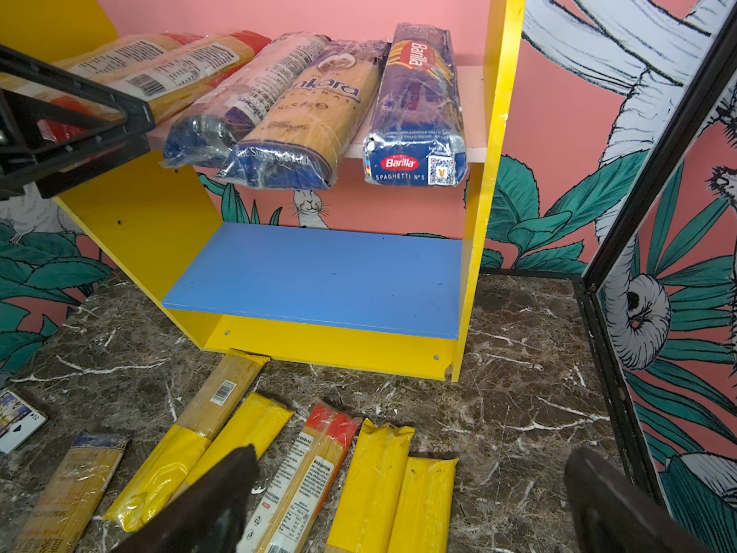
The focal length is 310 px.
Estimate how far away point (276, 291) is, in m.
0.520
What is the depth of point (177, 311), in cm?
54.1
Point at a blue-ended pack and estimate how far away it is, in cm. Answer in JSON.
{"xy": [414, 144], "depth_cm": 20.6}
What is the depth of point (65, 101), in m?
0.225
